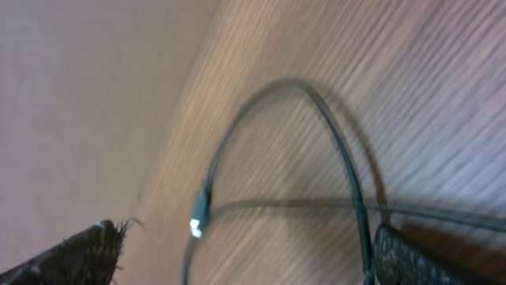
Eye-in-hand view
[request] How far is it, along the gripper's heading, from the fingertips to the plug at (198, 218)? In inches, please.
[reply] It's 4.0 inches.
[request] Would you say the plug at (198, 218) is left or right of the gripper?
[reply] Looks like left.
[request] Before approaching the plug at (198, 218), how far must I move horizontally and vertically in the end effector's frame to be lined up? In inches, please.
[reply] Move the gripper 1.8 inches to the left and 3.2 inches down.
